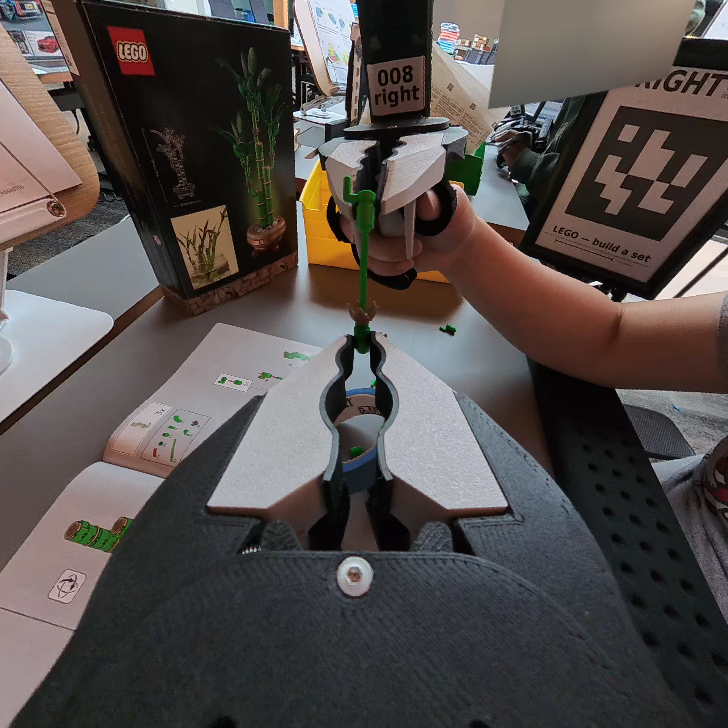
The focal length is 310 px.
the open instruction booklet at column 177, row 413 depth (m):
0.288
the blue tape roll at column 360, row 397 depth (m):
0.292
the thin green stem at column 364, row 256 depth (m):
0.134
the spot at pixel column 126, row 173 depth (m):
0.284
